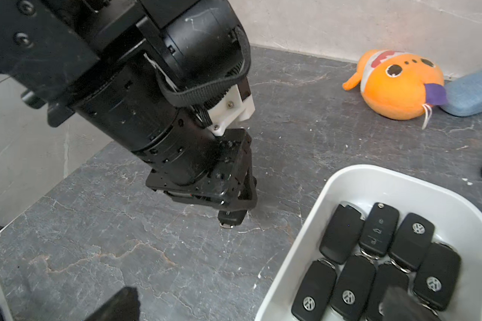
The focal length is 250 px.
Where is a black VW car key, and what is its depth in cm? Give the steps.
Position in the image: (436, 276)
Edges: (427, 302), (448, 246)
Size in the image = sqrt((448 - 427)**2 + (302 - 246)**2) = 60 px
Actual size ~ 6.5 cm
Distance from the camera = focal length * actual size / size in the image = 250 * 6.5 / 60 = 27.1 cm
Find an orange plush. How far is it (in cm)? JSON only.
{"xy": [399, 78], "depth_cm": 37.7}
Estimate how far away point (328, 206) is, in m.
0.320
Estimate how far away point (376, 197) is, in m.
0.335
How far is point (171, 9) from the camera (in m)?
0.137
